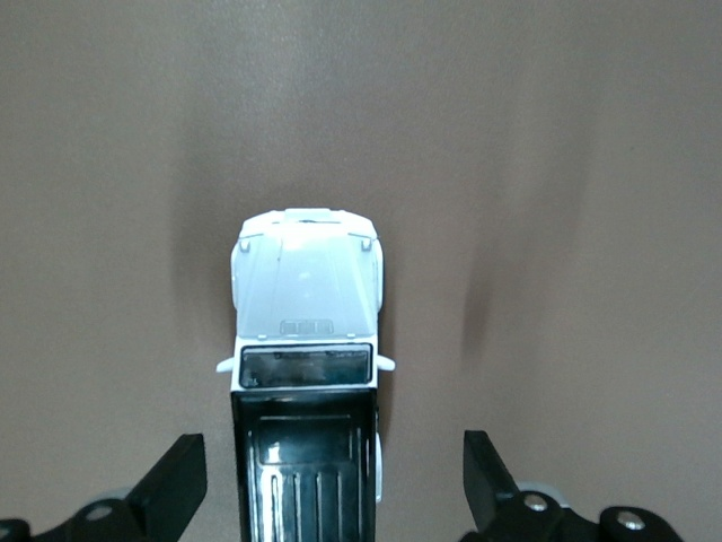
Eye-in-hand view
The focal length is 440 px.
does the surface at (628, 340) exceed 30 cm in distance from the camera
A: Yes
B: No
B

What's the 3D distance the surface at (296, 73) to the surface at (341, 139)?
A: 5.3 cm
B: 2.7 cm
C: 10.5 cm
D: 1.4 cm
B

Estimate the distance between the camera and the surface at (179, 208).
A: 10.7 cm
B: 15.9 cm
B

How far into the scene is the surface at (296, 73), counting from the camera?
A: 28.3 cm
B: 15.3 cm
B

Estimate the distance between the camera and the surface at (465, 355).
A: 17.8 cm
B: 5.4 cm
C: 9.8 cm
A

What's the distance from my viewpoint to the surface at (446, 358)?
A: 3.9 cm
B: 1.8 cm
C: 17.8 cm
D: 8.4 cm
C

How far apart are the surface at (446, 358) and the surface at (61, 168) in real space, point to point?
A: 10.2 cm
B: 15.9 cm
C: 24.8 cm
B

What's the 3D distance the surface at (628, 340) to the surface at (465, 355)?
A: 3.7 cm
B: 7.0 cm
C: 13.3 cm
B

